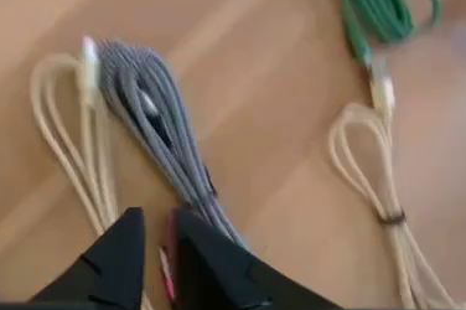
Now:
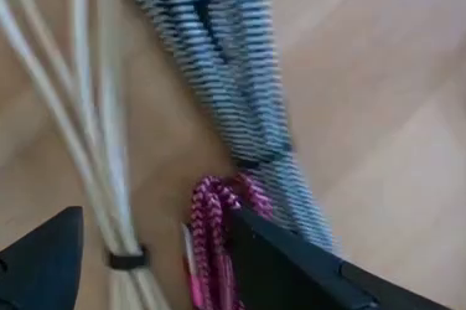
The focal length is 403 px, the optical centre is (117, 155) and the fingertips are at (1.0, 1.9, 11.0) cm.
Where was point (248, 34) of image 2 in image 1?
[180, 132]
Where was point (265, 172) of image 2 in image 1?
[201, 209]
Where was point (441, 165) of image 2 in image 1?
[320, 202]
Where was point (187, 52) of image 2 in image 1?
[148, 142]
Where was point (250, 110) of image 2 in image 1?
[186, 173]
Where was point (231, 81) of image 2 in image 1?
[173, 157]
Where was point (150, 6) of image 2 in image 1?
[125, 118]
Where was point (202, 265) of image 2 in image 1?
[172, 273]
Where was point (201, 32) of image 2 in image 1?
[154, 132]
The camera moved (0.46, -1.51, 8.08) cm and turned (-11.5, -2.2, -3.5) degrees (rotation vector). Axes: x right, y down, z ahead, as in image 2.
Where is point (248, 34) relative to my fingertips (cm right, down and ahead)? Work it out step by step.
Same point in image 1: (180, 132)
Lens distortion: small
Corrected for the turn = (180, 132) rotated by (11.5, 2.2, 3.5) degrees = (202, 53)
Disparity in x = 202 - 248 = -46 px
Pixels from centre = 202 - 117 = 85 px
Depth = (focal length * move right - pixels from centre * move ahead) / disparity = (403 * 0.46 - 85 * 8.08) / (-46) = (185.38 - 686.8) / (-46) = -501.42 / (-46) = 10.9 cm
Right of the camera = (x - centre x) * depth / focal length = (248 - 117) * 10.9 / 403 = 3.5 cm
Down from the camera = (y - centre y) * depth / focal length = (34 - 155) * 10.9 / 403 = -3.3 cm
From the fingertips = (right, down, depth) - fingertips = (3.5, -3.3, 10.9) - (1.0, 1.9, 11.0) = (2.5, -5.2, -0.1) cm
Would closing now pinch that exact spot? no
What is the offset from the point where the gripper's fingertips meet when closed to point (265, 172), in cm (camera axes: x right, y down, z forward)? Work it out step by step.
Same point in image 1: (201, 209)
Lens distortion: small
Corrected for the turn = (201, 209) rotated by (11.5, 2.2, 3.5) degrees = (216, 133)
Disparity in x = 216 - 265 = -49 px
Pixels from centre = 216 - 117 = 99 px
Depth = (focal length * move right - pixels from centre * move ahead) / disparity = (403 * 0.46 - 99 * 8.08) / (-49) = (185.38 - 799.92) / (-49) = -614.54 / (-49) = 12.5 cm
Right of the camera = (x - centre x) * depth / focal length = (265 - 117) * 12.5 / 403 = 4.6 cm
Down from the camera = (y - centre y) * depth / focal length = (172 - 155) * 12.5 / 403 = 0.5 cm
From the fingertips = (right, down, depth) - fingertips = (4.6, 0.5, 12.5) - (1.0, 1.9, 11.0) = (3.6, -1.4, 1.5) cm
Would closing now pinch that exact spot? no
